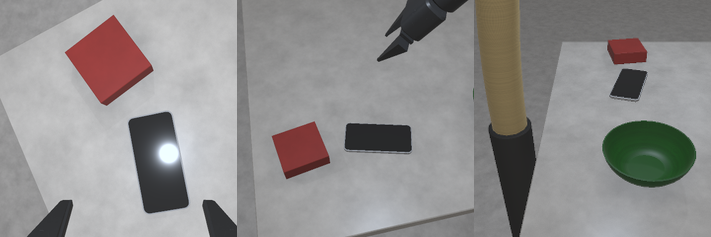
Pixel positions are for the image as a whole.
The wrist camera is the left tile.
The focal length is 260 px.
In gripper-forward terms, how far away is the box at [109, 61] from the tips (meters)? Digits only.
0.292
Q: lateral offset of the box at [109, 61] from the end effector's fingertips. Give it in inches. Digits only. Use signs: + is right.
-1.9
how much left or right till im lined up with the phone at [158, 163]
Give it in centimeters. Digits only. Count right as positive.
+2.6
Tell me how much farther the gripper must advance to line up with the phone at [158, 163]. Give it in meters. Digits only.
0.214
